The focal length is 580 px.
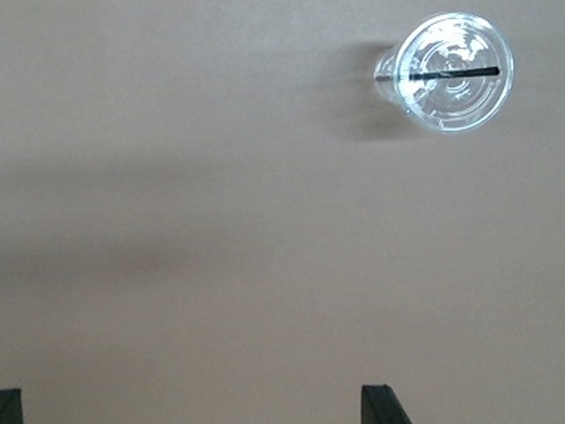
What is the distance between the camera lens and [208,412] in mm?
688

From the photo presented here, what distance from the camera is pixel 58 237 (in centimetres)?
62.5

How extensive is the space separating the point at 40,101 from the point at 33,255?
174mm

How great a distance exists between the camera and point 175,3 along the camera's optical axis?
1.898 ft

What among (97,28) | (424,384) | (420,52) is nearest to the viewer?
(420,52)

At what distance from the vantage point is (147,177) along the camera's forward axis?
0.62 metres

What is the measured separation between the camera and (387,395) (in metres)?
0.14

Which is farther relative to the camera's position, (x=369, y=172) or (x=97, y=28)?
(x=369, y=172)

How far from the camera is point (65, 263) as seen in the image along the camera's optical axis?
0.63 metres

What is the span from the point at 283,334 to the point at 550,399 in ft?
1.08

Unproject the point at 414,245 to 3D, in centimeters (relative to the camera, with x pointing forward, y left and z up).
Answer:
(66.0, -14.6, -3.7)

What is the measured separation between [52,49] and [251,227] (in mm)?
286

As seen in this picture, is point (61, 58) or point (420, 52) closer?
point (420, 52)

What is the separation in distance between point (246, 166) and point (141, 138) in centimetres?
11.8

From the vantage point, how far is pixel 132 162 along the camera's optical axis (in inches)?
24.11

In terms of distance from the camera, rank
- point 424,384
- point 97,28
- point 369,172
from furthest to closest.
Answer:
point 424,384, point 369,172, point 97,28

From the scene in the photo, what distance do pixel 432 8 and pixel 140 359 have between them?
0.51 m

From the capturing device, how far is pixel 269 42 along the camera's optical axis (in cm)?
59.6

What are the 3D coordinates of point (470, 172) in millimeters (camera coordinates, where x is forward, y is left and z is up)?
(646, -204, 44)

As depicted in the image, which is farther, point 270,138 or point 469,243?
point 469,243

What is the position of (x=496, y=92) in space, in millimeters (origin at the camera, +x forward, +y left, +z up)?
(523, -189, 107)

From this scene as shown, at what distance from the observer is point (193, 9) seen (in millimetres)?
581

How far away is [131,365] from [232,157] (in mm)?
273
